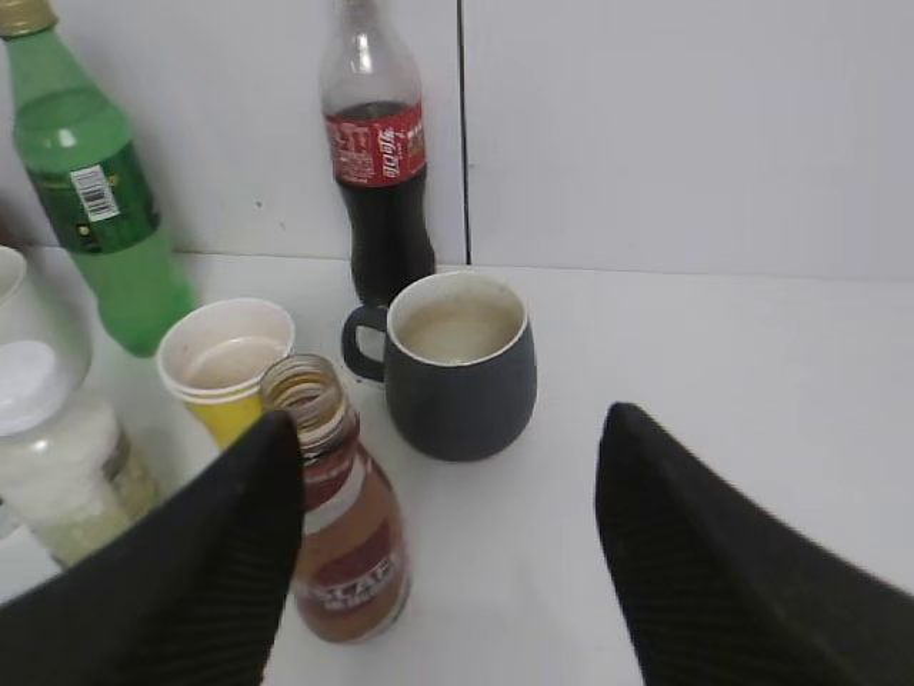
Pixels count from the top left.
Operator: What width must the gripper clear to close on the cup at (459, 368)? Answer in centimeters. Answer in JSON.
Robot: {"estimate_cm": 9.0}
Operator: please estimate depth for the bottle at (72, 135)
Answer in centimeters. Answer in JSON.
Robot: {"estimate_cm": 37.2}
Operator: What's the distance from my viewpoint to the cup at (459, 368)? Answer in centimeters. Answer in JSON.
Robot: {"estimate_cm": 34.9}
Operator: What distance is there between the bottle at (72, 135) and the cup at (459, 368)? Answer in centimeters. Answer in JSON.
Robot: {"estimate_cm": 23.8}
